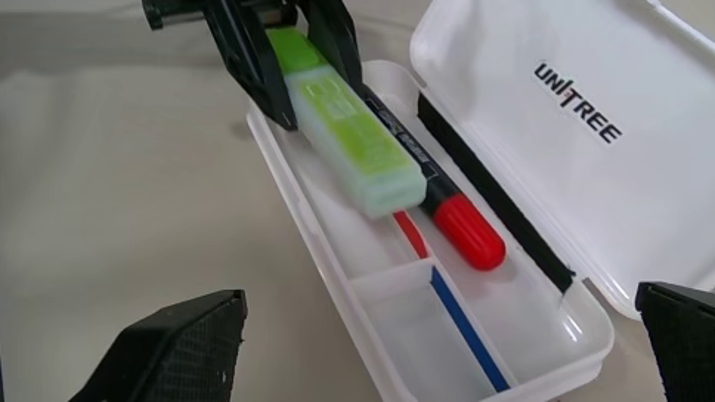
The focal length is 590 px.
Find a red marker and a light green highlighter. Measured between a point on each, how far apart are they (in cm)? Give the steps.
Red marker: pixel (451, 209), depth ≈ 24.6 cm
Light green highlighter: pixel (374, 170), depth ≈ 21.5 cm
Offset across the image ≈ 3.3 cm
Depth offset = 24.6 - 21.5 = 3.1 cm
Total distance = sqrt(offset across the image^2 + depth offset^2) = sqrt(3.3^2 + 3.1^2) = 4.5 cm
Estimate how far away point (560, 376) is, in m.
0.199
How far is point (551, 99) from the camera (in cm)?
25.3
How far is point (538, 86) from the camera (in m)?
0.258
